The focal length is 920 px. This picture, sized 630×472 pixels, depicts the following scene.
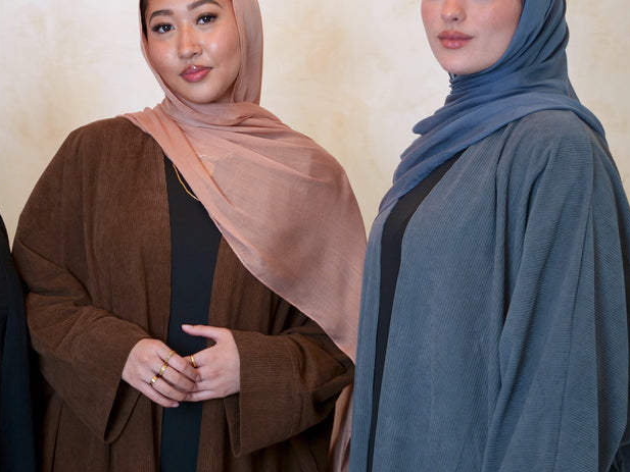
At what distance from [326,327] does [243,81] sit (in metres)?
0.58

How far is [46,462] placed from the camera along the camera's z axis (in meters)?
1.88

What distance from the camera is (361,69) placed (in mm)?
3147

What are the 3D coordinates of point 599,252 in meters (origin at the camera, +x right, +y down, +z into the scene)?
(0.38, 0.02, 1.26)

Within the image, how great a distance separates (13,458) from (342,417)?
0.69 metres

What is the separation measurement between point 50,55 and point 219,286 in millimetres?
1567

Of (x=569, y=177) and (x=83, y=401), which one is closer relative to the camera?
(x=569, y=177)

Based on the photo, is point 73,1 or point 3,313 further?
point 73,1

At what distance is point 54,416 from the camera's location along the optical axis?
191cm

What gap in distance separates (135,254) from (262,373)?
0.35m

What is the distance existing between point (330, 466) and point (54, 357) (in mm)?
654

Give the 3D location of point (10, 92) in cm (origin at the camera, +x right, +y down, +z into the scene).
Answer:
(-102, -48, 301)

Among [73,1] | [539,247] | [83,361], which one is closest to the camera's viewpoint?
[539,247]

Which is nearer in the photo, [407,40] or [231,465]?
[231,465]

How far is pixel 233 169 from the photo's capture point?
1.93m

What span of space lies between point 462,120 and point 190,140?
0.71m

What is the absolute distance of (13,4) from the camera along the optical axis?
3002 mm

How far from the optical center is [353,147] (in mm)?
3162

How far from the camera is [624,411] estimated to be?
4.07 ft

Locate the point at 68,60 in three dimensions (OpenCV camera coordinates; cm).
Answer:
(-83, -60, 306)

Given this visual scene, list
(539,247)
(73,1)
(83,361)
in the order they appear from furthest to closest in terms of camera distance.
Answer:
(73,1) > (83,361) > (539,247)

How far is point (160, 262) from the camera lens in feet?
6.03

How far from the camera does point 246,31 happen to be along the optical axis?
199 centimetres
